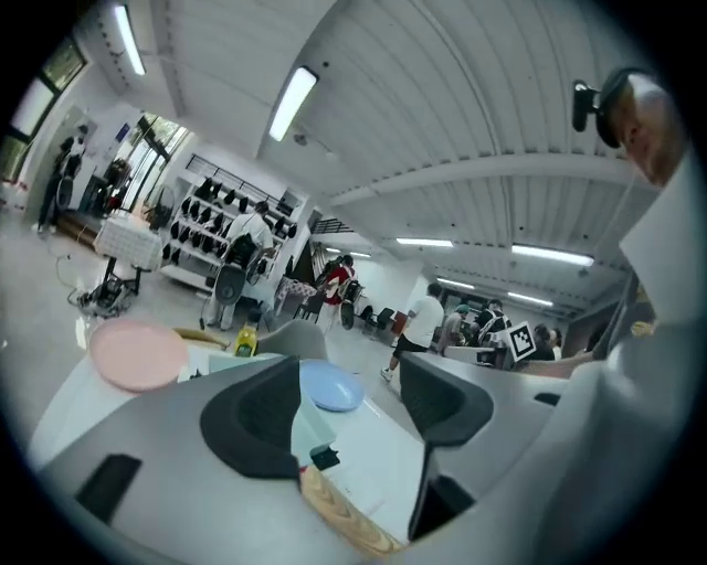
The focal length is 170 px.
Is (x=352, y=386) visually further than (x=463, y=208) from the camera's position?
No

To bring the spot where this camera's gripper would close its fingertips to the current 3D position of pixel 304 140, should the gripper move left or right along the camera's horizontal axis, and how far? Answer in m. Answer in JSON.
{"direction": "left", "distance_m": 0.661}

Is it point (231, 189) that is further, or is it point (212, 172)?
point (212, 172)

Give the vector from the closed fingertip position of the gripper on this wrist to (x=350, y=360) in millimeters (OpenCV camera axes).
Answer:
(-55, 1330, 2586)

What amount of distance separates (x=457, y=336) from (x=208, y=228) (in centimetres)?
467.1

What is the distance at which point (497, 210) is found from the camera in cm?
196.9

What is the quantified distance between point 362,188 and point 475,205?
203.9 cm

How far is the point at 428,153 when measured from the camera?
171.5 centimetres

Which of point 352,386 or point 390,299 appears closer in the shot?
point 352,386

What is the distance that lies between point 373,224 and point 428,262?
2205 millimetres

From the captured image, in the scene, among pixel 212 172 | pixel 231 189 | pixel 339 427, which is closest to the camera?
pixel 339 427

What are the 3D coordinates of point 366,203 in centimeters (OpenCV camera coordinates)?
(29.4, -177.5, 363.9)

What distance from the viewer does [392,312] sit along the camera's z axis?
5401 millimetres

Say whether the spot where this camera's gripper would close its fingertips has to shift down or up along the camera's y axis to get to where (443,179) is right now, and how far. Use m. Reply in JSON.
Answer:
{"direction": "up", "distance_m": 1.346}

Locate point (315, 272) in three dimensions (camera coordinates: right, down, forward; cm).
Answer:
(-169.7, -36.4, 729.3)

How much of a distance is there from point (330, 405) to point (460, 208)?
124.36 inches

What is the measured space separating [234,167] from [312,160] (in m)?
6.53

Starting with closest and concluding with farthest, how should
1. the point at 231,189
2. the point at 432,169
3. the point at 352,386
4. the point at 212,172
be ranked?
the point at 352,386, the point at 432,169, the point at 231,189, the point at 212,172

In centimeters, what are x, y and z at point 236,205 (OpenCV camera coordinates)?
(-207.7, -133.1, 247.1)

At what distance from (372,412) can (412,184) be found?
2.63 metres

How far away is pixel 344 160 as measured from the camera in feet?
8.02

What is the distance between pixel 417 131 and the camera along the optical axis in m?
1.47

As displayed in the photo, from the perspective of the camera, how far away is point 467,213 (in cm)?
242.7

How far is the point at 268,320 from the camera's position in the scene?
294.8 centimetres

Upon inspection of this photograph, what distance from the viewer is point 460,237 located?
3.27 metres

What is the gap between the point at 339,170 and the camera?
2779 mm

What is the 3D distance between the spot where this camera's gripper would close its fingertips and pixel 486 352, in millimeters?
271
